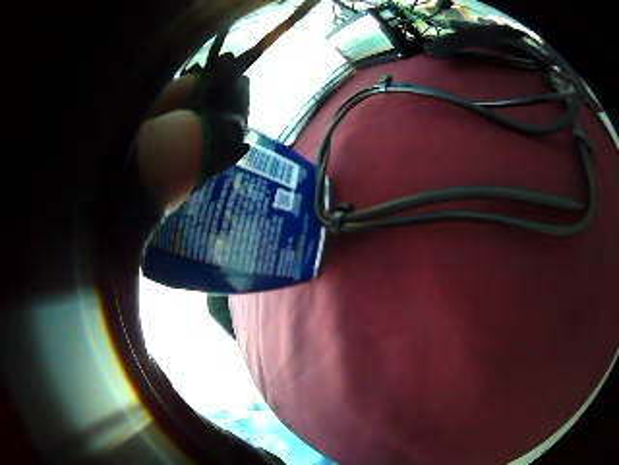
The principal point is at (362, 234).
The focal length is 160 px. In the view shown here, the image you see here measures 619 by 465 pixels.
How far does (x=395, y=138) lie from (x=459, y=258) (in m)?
0.086

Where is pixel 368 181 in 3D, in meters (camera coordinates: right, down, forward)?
(0.004, -0.034, 0.099)

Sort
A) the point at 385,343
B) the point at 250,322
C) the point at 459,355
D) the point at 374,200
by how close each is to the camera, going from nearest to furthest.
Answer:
the point at 459,355
the point at 385,343
the point at 374,200
the point at 250,322

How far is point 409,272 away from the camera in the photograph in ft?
0.231

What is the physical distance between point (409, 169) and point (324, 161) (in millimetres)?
56

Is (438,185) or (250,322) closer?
(438,185)

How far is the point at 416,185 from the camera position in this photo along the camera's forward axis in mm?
80

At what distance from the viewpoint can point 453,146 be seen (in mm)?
71

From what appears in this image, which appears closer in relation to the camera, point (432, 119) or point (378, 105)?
point (432, 119)

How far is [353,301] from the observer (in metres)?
0.084

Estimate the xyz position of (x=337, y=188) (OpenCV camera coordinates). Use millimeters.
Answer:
(-19, -34, 114)

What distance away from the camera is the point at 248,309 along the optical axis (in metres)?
0.189

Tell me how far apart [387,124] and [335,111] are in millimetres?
97

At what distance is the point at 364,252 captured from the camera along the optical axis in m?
0.087

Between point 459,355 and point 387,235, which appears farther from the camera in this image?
point 387,235

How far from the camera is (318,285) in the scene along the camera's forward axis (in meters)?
0.103

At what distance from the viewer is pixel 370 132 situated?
0.108 metres

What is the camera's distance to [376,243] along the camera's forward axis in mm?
84

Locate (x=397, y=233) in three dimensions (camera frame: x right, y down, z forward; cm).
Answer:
(1.7, 0.0, 7.8)

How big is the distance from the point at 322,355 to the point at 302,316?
3.3cm

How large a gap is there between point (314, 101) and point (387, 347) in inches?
12.31

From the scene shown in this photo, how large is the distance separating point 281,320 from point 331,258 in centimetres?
8.9

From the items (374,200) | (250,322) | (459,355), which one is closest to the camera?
(459,355)
